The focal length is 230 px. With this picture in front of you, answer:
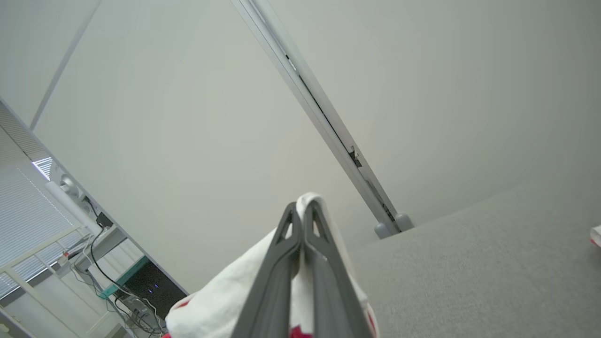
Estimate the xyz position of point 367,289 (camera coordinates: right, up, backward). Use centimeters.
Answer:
(10.3, -15.8, -35.6)

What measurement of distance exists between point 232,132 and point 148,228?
0.657m

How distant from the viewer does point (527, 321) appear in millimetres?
200

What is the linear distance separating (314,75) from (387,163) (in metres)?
0.310

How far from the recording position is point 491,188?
0.600 meters

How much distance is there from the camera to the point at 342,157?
67.5 centimetres

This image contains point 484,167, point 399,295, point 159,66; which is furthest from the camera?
point 159,66

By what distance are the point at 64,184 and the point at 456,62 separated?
1408mm

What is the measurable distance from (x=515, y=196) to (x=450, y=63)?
1.115ft

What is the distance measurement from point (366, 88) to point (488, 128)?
1.005ft

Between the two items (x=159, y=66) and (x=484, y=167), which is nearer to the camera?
(x=484, y=167)

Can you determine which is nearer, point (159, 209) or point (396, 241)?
point (396, 241)

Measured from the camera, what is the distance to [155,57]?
0.686 meters

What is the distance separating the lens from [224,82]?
66.9 centimetres

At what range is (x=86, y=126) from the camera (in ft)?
2.830

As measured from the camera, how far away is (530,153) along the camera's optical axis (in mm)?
539

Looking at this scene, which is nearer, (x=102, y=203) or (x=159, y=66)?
(x=159, y=66)

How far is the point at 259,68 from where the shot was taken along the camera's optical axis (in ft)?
2.063

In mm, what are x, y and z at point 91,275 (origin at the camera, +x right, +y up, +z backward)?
(-1038, -441, -1116)

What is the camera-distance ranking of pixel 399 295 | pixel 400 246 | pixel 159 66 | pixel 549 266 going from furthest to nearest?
1. pixel 159 66
2. pixel 400 246
3. pixel 399 295
4. pixel 549 266

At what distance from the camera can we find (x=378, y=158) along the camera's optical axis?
65.8 centimetres

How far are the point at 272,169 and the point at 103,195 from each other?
80.0 cm

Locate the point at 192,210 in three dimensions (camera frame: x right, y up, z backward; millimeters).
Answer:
(-428, -92, -917)
